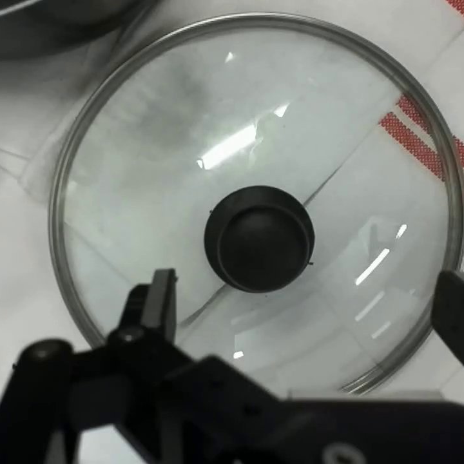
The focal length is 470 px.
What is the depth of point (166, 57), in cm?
27.7
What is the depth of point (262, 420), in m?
0.083
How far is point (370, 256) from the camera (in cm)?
29.3
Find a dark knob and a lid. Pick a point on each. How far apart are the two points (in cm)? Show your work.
Dark knob: pixel (260, 227), depth ≈ 23.7 cm
Lid: pixel (254, 174), depth ≈ 28.7 cm
Offset in the image plane ≈ 3.3 cm
Depth offset = 28.7 - 23.7 = 5.0 cm
Straight-line distance = √(offset in the image plane² + depth offset²) = √(3.3² + 5.0²) = 6.0 cm
